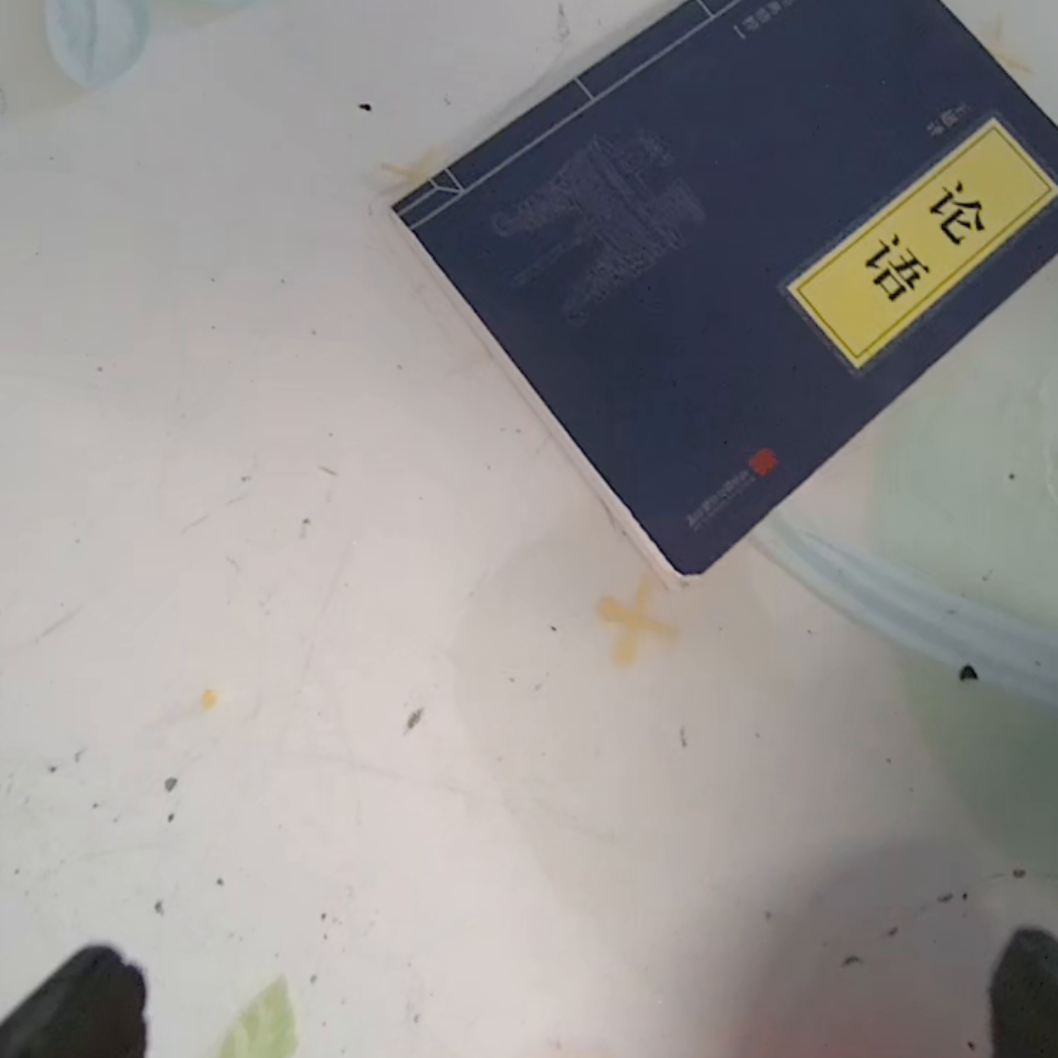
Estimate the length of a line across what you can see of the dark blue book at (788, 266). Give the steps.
Physical size ≈ 12.9 cm
Endpoints: (601, 58), (902, 392)
Size in pixels = √((902 - 601)² + (392 - 58)²) = 450 px
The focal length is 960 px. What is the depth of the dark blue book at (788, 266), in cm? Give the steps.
Depth = focal length · physical size / size in pixels = 960 · 12.9 / 450 = 27.5 cm
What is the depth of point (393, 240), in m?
0.276
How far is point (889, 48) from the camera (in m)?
0.307
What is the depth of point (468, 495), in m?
0.261
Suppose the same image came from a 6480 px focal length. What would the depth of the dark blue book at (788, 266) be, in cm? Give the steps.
Depth = focal length · physical size / size in pixels = 6480 · 12.9 / 450 = 185.8 cm
